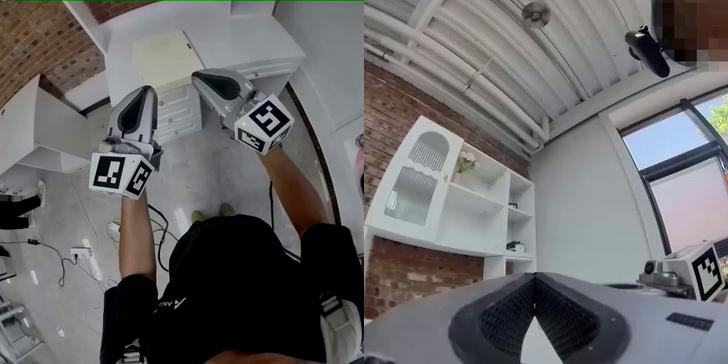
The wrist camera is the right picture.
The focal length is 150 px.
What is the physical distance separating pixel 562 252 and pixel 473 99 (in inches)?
63.86

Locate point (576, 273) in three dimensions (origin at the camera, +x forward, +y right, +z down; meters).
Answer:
(1.063, 0.266, 0.740)

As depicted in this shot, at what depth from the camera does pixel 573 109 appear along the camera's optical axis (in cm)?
184.5

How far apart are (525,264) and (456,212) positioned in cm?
64.6

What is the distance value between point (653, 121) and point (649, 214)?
1.259 meters

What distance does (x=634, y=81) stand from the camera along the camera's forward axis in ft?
4.720

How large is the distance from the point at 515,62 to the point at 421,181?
58.14 inches

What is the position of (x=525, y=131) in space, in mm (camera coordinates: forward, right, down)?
(1754, -242, -621)

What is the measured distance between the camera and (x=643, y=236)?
0.930m

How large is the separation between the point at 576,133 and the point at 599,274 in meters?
1.528

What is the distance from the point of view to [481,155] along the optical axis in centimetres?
99.5

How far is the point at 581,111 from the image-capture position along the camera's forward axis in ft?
5.732

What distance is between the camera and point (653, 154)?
1.456 metres

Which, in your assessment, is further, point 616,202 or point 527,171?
point 527,171

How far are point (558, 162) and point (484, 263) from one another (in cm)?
129.7

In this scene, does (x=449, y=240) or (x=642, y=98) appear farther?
(x=642, y=98)

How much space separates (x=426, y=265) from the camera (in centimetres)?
64.5

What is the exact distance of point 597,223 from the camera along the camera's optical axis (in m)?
1.166

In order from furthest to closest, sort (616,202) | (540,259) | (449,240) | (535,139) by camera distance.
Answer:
(535,139)
(540,259)
(616,202)
(449,240)

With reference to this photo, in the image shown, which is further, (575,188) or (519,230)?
(575,188)

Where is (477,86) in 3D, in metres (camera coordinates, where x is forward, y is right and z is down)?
(1.200, -0.623, -0.921)

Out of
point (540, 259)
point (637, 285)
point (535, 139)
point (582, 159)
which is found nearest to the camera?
point (637, 285)

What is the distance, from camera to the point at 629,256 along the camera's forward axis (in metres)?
0.922
